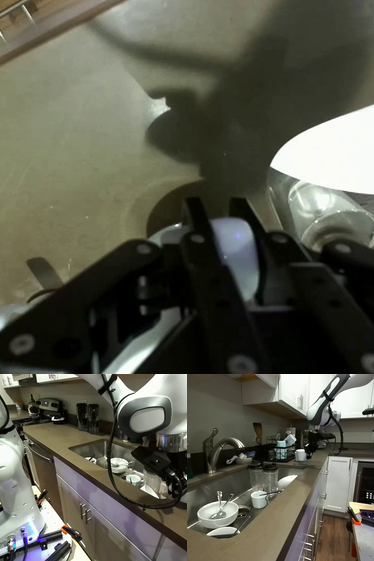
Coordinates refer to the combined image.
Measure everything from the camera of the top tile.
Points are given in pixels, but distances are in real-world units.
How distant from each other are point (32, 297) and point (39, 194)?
9.7 cm

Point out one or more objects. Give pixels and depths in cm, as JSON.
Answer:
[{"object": "cup", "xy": [238, 249], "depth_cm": 13.9}]

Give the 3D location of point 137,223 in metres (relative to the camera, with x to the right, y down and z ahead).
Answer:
(-0.031, 0.023, 0.237)

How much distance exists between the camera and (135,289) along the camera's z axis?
11.3cm

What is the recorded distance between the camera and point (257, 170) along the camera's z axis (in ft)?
0.71

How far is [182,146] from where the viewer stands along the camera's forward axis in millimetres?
208

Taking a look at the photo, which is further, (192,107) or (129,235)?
(129,235)

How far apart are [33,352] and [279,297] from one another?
0.07 metres

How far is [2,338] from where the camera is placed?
0.265 feet

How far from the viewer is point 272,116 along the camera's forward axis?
0.654 feet

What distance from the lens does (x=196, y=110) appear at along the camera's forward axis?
196mm

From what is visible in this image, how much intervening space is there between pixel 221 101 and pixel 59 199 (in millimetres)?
112

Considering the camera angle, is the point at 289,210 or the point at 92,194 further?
the point at 289,210

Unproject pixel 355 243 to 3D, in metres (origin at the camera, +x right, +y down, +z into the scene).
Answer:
(0.053, 0.018, 0.127)

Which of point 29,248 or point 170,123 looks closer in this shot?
point 170,123

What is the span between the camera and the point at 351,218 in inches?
15.68

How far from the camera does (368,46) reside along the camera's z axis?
0.18m

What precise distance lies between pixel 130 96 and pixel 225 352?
14.5 cm
